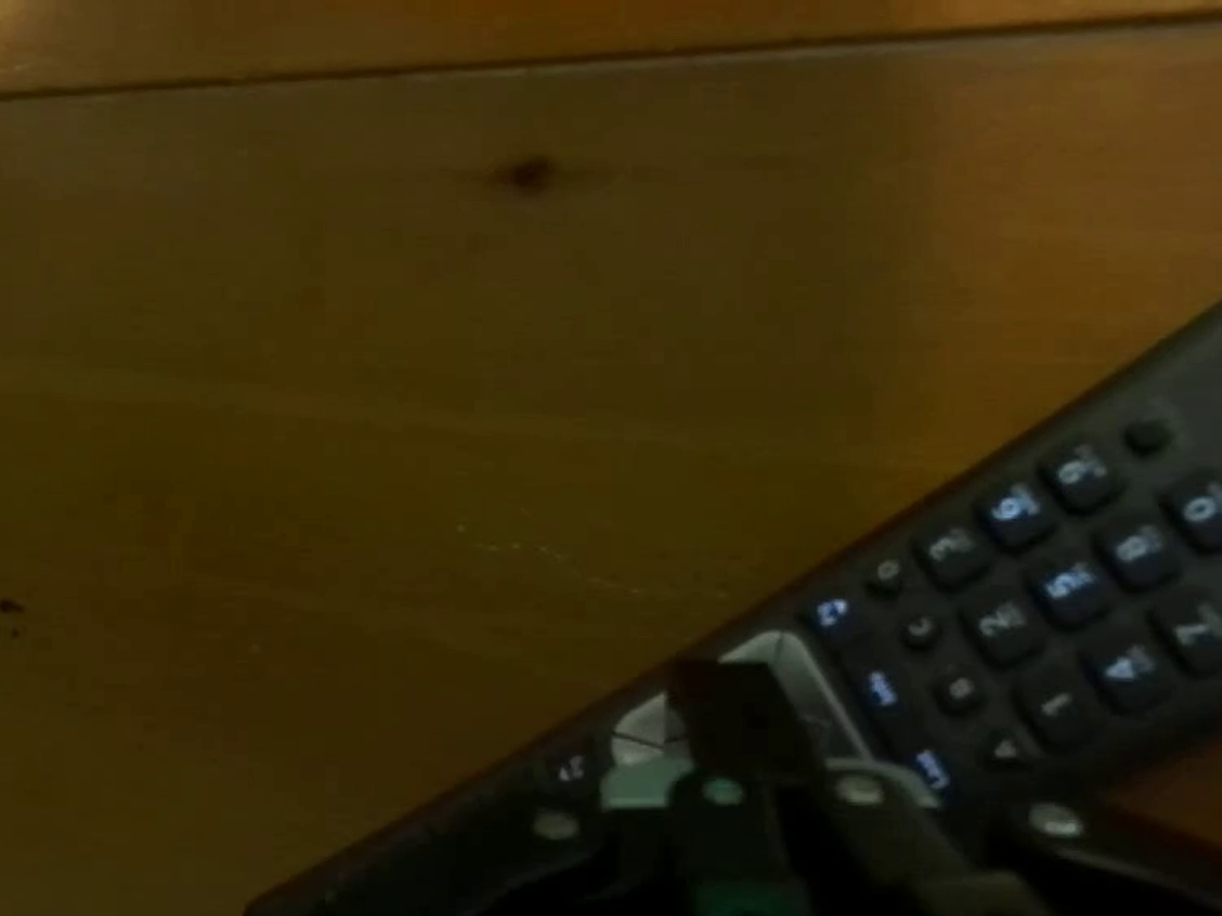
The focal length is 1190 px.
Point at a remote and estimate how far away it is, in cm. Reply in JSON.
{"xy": [1204, 542], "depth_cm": 15.4}
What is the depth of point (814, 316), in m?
0.213
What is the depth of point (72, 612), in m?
0.276
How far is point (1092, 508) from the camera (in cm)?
16.2
